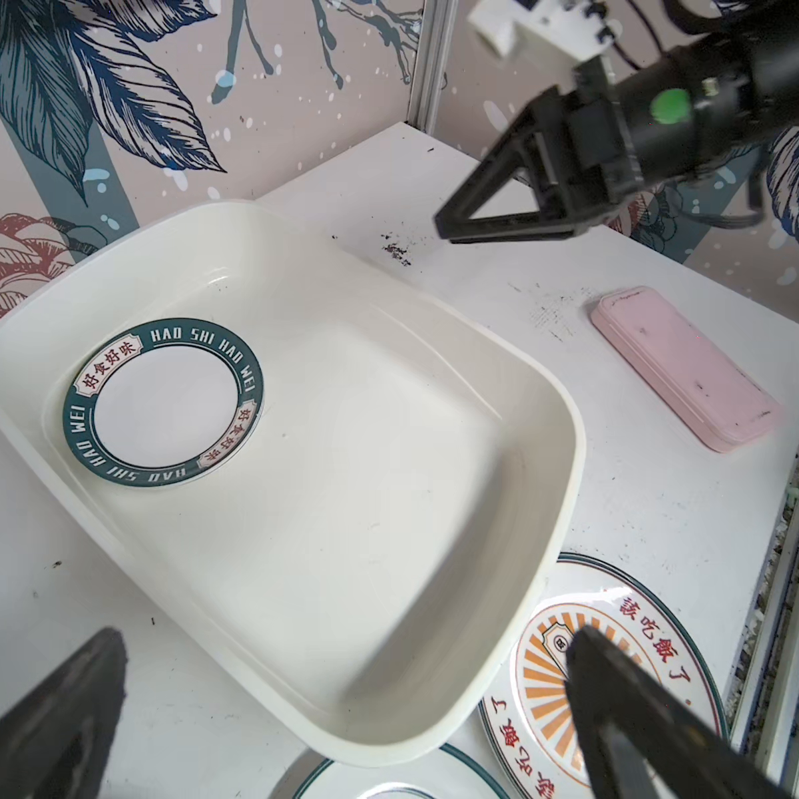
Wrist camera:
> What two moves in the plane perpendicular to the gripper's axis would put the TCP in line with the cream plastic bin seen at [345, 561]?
4 mm right / 202 mm down
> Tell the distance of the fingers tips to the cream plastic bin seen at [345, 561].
296 mm
